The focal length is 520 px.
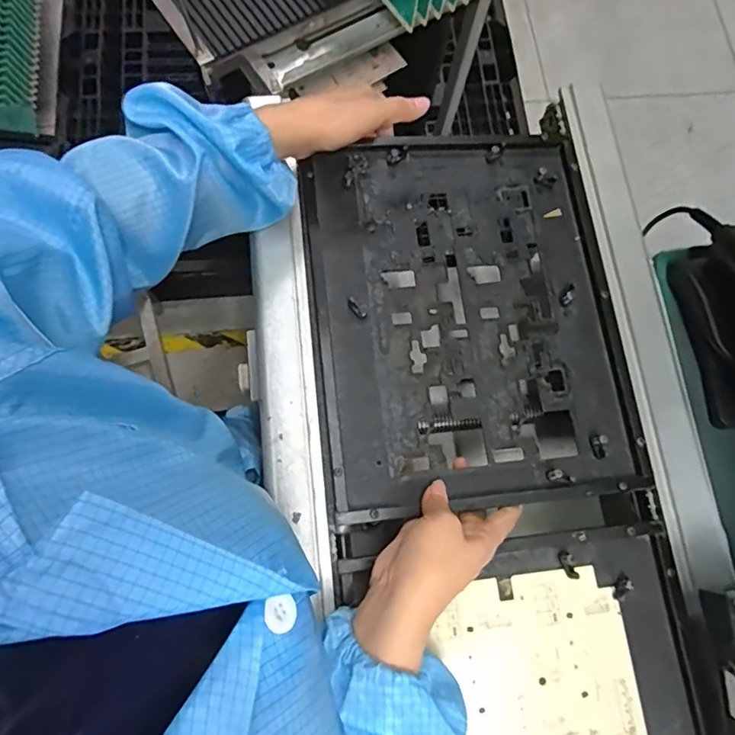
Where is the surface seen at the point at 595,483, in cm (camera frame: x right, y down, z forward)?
(19.2, 9.7, 43.6)

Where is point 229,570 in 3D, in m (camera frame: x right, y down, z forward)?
(-0.060, 0.088, 0.225)

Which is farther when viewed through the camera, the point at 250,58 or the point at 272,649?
the point at 250,58

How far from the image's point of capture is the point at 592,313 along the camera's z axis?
47.1 centimetres

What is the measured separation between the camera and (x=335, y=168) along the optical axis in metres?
0.495

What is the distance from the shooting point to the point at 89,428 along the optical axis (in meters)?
0.241

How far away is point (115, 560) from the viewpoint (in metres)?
0.197

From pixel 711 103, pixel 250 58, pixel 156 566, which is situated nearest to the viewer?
pixel 156 566

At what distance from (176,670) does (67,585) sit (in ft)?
0.191

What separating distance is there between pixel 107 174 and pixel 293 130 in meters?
0.146

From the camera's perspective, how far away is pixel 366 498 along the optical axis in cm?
41.5

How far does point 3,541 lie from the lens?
0.176 m

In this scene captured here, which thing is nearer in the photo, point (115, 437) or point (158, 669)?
point (158, 669)

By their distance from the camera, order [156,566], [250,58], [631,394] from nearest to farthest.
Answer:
1. [156,566]
2. [631,394]
3. [250,58]

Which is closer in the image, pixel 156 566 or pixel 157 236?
pixel 156 566

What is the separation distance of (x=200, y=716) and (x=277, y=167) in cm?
37.3

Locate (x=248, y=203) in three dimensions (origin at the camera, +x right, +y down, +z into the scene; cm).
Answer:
(-10.2, -14.0, 44.4)

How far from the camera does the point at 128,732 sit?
189 mm

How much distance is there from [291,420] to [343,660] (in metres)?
0.182

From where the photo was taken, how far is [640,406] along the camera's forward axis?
45.3 cm

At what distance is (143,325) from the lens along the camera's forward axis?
3.472ft

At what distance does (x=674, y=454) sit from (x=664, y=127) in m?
1.184

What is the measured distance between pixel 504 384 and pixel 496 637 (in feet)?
0.671
